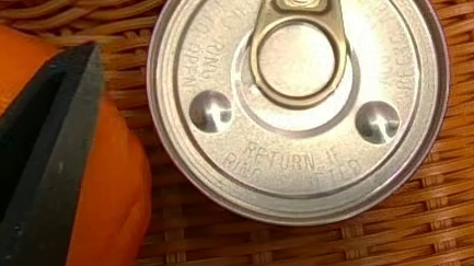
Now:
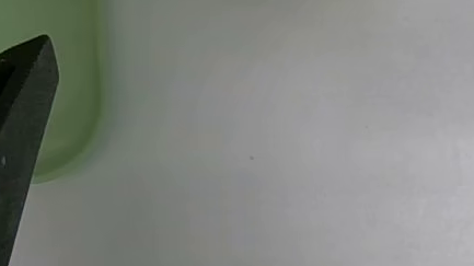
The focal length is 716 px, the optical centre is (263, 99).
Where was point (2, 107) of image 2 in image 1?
on the gripper
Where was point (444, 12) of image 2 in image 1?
out of view
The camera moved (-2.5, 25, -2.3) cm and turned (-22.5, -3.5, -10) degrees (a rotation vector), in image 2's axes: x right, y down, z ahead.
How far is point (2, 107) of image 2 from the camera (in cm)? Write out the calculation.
Same point in image 1: it moves with the camera, so can't triangulate
Depth ≈ 10.3 cm
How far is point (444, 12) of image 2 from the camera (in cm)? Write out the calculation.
Same point in image 1: out of view, so can't triangulate
Depth ≈ 26.6 cm
